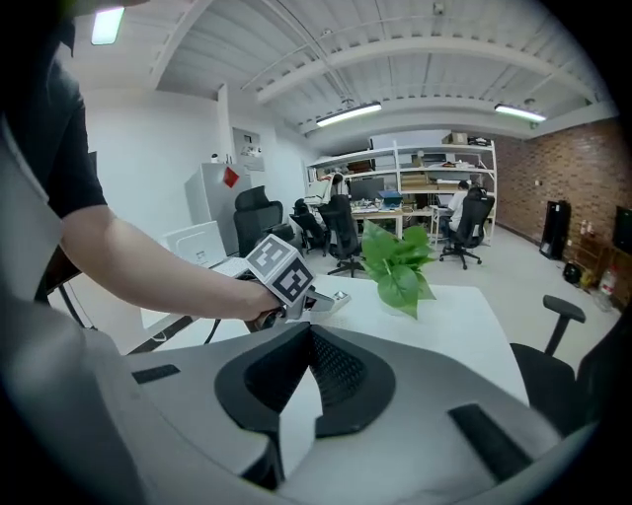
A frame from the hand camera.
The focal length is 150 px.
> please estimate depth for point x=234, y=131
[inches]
57.4 inches
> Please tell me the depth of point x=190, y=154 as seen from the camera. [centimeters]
120.8 centimeters
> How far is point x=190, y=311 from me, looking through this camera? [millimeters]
156 millimeters
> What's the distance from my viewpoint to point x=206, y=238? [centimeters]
72.5 centimeters
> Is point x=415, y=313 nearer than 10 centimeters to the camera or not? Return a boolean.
False
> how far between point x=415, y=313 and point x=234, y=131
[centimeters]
232.8 centimeters
